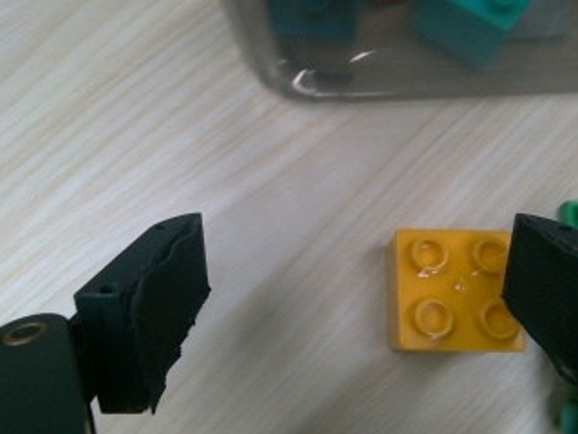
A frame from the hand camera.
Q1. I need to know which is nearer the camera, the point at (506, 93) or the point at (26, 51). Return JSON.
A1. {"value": "point at (506, 93)"}

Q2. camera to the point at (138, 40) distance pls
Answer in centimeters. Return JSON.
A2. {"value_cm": 15.8}

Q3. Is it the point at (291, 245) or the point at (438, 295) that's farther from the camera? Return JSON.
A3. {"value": "point at (291, 245)"}

